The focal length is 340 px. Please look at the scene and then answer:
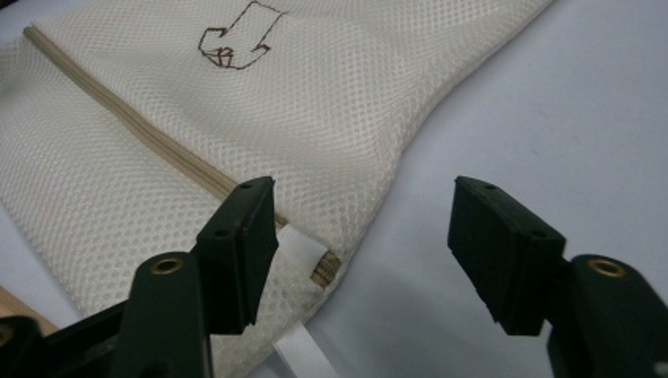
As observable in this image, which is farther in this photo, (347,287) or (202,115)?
(202,115)

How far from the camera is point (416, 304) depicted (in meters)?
0.124

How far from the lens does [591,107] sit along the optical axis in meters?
0.160

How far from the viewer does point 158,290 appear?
6.0 cm

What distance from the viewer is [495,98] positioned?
6.78 inches

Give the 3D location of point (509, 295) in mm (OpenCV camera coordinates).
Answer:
(37, 23, 72)

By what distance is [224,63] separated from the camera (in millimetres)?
209

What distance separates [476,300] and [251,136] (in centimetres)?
12.1

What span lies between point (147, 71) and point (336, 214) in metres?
0.164

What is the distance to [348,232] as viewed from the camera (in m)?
0.112

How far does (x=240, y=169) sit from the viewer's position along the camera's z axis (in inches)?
5.73

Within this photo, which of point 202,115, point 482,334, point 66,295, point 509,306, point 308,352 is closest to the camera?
point 509,306

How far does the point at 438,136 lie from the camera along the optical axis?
0.164 m

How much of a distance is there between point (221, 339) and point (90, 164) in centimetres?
13.3

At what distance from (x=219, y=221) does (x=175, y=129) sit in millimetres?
121

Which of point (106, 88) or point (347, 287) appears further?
point (106, 88)

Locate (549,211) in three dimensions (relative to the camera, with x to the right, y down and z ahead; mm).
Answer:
(86, 9, 135)

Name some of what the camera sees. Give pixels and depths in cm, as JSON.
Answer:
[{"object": "white tag", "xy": [303, 249], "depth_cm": 11.1}]
